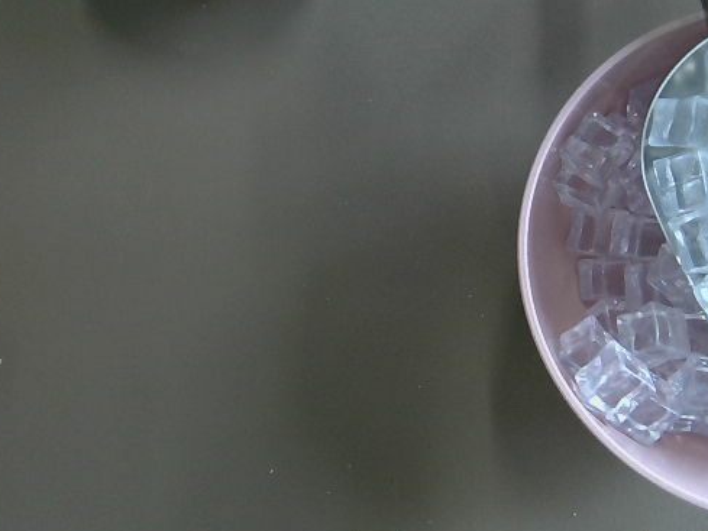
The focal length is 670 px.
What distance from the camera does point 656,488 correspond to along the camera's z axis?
0.33 meters

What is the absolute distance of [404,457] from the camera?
0.35 metres

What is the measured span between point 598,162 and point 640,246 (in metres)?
0.04

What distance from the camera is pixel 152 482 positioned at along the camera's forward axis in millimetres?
359

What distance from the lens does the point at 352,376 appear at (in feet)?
1.16

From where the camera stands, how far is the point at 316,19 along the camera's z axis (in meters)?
0.38

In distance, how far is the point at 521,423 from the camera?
0.34m

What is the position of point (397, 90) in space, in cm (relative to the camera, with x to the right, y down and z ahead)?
(2.4, -9.7, 36.7)

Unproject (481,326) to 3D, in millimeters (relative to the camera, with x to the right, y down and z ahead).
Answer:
(67, 32, 348)

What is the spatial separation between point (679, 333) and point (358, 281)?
0.523 feet

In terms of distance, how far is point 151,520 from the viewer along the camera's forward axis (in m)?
0.36

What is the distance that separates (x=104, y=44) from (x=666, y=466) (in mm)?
361

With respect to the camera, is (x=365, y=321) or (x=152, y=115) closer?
(x=365, y=321)

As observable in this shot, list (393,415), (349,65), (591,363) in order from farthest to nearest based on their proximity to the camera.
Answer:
1. (349,65)
2. (393,415)
3. (591,363)

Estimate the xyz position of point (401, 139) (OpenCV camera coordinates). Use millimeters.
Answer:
(26, -69, 364)

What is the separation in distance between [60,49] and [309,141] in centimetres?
15.5

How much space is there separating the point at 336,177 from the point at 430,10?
0.11m

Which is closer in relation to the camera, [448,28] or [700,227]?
[700,227]

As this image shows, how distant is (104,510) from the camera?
36.0 cm

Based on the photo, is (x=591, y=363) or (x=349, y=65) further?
(x=349, y=65)

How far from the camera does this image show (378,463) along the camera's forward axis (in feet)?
1.14

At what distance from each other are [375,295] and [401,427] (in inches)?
2.74

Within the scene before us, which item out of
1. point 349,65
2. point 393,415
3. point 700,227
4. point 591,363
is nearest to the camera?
point 700,227
